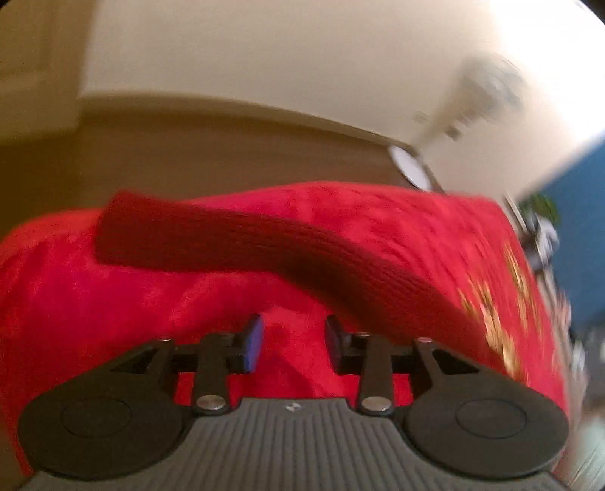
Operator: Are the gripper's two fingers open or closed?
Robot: Open
Operator: The cream wall @ (264, 56) or the spot @ (227, 241): which one is farther away from the camera? Reply in plain English.
Robot: As for the cream wall @ (264, 56) and the spot @ (227, 241), the farther away is the cream wall.
Operator: What depth would a depth sensor at the camera report for the spot @ (94, 294)? Reply in plain English.
Robot: From where the picture was taken, the spot @ (94, 294) is about 14.0 centimeters away.
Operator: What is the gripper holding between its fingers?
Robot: The gripper isn't holding anything between its fingers.
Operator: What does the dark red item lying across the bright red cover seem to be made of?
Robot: It seems to be made of soft fabric.
Operator: Now find how far the cream wall @ (264, 56) is from the spot @ (227, 241). Reply in plain English.
Robot: The direct distance between the spot @ (227, 241) and the cream wall @ (264, 56) works out to 98.3 centimeters.
